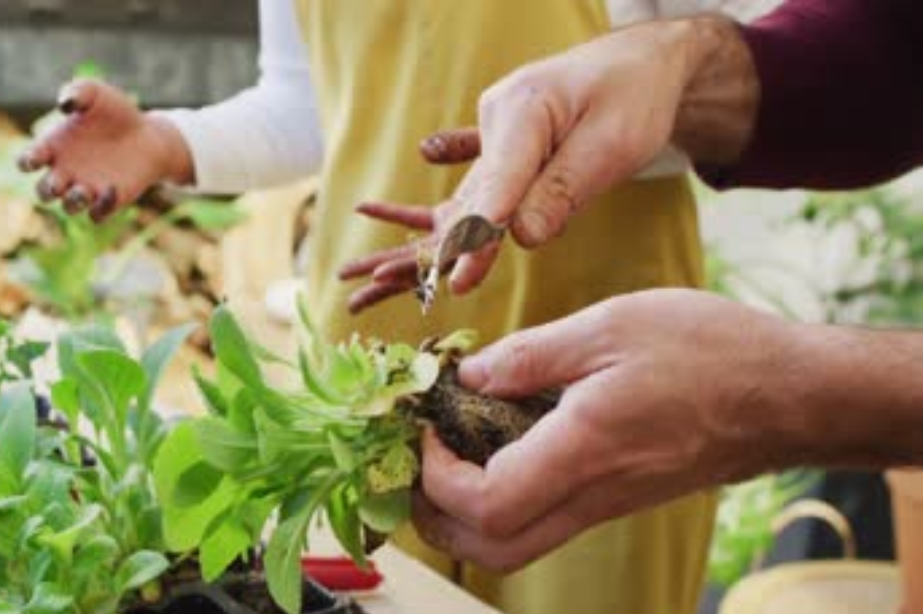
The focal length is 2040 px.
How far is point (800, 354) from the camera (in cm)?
91.5
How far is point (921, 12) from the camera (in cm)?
113.1
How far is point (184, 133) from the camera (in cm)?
135.1
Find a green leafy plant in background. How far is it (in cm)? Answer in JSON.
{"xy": [57, 510], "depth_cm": 95.5}
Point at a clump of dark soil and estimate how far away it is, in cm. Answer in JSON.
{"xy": [477, 416], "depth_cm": 93.3}
